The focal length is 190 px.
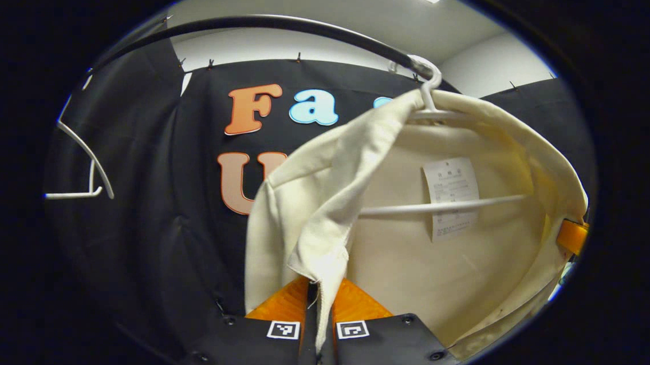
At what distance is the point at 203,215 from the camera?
722 millimetres

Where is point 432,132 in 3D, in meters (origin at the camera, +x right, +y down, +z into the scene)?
(0.100, -0.053, 0.143)

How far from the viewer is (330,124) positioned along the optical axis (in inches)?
31.22

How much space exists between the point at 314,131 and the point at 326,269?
2.438ft

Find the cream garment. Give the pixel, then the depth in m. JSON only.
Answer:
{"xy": [439, 255], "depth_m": 0.134}

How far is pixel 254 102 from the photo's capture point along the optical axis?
764mm

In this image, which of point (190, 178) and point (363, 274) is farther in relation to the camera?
point (190, 178)

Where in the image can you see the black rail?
(296, 23)

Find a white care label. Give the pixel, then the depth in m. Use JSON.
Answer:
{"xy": [450, 197], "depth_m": 0.135}

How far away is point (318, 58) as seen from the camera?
1.012 metres

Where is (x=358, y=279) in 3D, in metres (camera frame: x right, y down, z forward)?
(0.028, 0.091, 0.130)

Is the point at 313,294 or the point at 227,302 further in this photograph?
the point at 227,302

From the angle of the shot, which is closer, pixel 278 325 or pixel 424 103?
pixel 278 325

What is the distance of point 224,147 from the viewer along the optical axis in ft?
2.359

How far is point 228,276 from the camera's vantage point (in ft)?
2.515

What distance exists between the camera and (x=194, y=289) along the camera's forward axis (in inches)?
23.13

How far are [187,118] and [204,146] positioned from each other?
0.234 m

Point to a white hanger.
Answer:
(429,103)

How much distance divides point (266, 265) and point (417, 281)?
0.157 metres

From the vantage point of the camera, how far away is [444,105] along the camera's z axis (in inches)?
5.40

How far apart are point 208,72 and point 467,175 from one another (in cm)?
133.0
